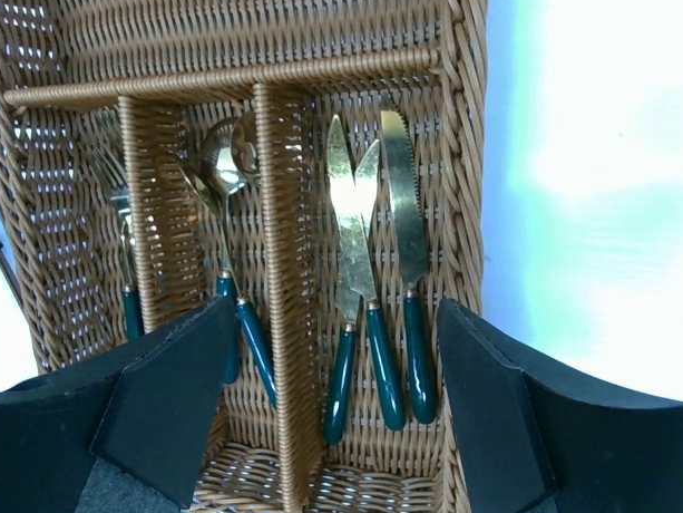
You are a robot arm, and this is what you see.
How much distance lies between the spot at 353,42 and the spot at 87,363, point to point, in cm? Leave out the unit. 21.5
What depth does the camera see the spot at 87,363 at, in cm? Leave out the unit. 9.1
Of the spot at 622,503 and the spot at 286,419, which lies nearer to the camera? spot at 622,503
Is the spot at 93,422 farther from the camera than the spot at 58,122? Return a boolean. False
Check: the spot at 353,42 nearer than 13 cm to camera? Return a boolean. False
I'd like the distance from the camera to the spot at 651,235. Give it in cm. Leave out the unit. 22.2
